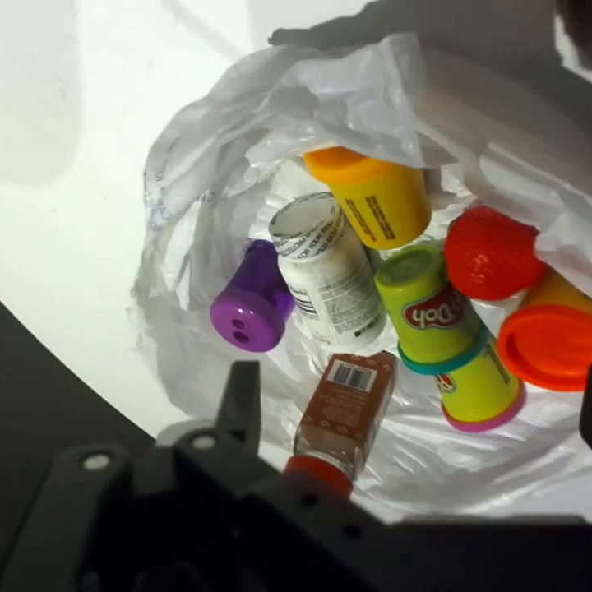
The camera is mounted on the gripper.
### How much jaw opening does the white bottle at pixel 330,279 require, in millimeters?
~44 millimeters

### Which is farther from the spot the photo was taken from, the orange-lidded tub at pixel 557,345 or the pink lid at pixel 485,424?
The pink lid

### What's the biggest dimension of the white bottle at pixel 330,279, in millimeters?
~91 millimeters

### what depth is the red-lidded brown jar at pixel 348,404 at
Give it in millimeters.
~376 millimeters

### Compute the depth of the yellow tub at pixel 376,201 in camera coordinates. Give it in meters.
~0.257 meters

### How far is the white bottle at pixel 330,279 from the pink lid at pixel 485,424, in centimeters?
~12.4 centimeters

